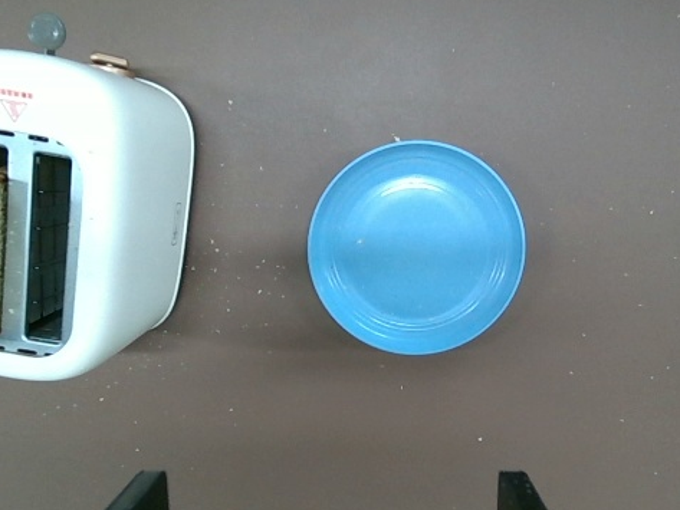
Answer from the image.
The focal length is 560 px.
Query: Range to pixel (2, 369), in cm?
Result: roughly 39.5 centimeters
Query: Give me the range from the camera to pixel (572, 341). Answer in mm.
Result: roughly 538 millimeters
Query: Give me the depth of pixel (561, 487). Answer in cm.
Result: roughly 56.5 centimeters
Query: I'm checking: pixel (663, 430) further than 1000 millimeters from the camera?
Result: no
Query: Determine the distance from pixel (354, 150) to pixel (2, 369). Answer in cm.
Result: roughly 32.8 centimeters
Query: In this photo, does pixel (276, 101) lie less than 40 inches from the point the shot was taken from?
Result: yes
